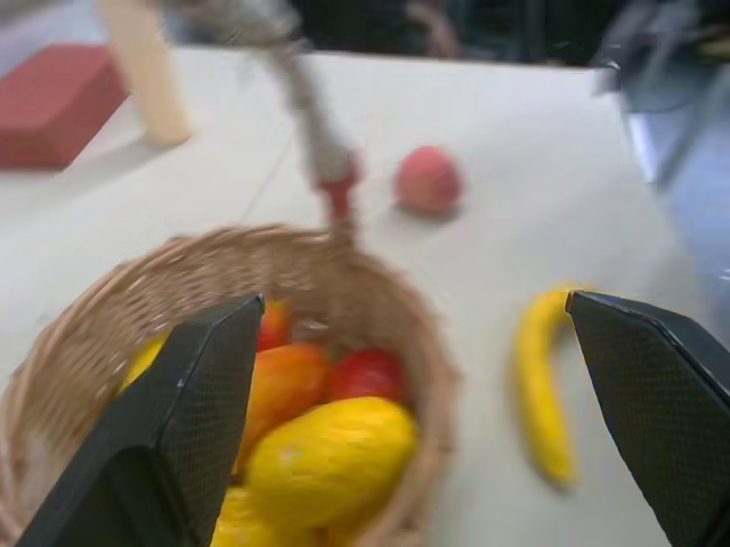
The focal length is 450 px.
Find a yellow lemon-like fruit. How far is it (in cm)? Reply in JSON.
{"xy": [333, 460], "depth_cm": 18.4}
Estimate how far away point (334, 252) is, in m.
0.263
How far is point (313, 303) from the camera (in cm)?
29.4
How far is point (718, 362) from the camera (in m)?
0.065
